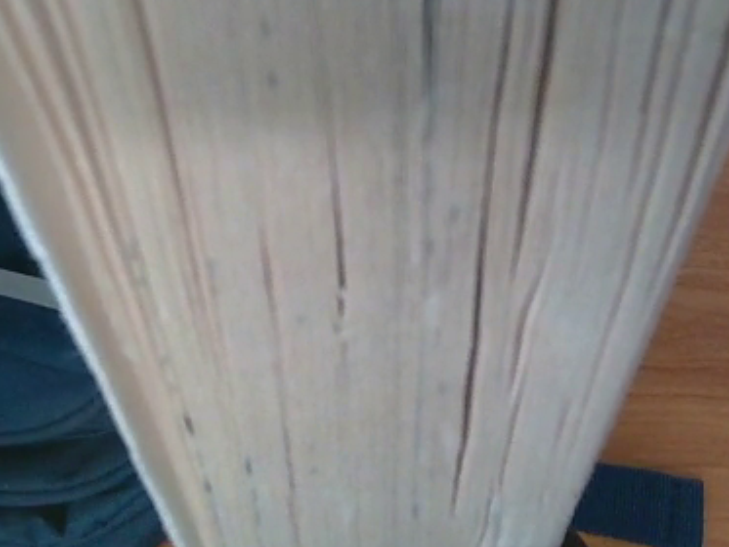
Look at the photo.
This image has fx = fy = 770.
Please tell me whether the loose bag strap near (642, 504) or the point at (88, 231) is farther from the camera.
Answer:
loose bag strap near (642, 504)
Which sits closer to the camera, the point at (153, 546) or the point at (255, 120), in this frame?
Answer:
point at (255, 120)
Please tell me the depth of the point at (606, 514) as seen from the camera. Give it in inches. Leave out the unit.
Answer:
10.2
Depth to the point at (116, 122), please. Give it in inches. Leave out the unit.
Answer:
1.7
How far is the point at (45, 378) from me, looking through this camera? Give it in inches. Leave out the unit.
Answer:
10.5
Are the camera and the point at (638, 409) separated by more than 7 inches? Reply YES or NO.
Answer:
YES.
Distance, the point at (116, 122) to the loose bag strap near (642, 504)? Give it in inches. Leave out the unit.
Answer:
10.0
